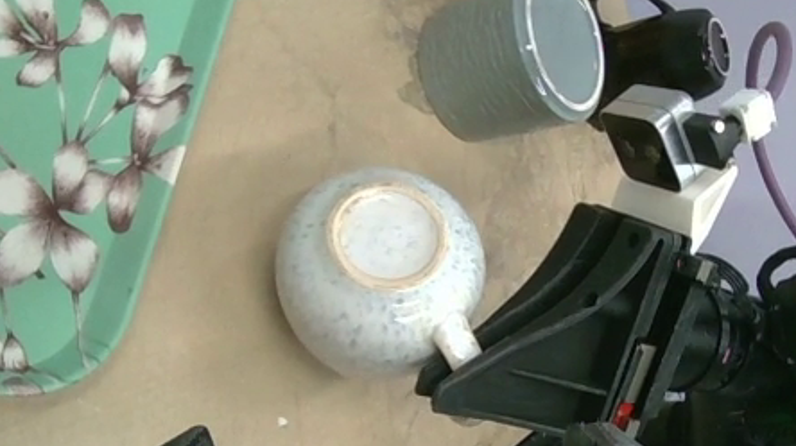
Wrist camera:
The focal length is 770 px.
If the grey ribbed cup stays put, which way does the white mug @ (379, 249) go to reach it, right or left?
Right
If the robot picked up the grey ribbed cup, which way would it have to carry it in the image to reach the white mug, down or up?
Down
Fingers open to 3 inches. Is the white mug too wide for them?
Yes
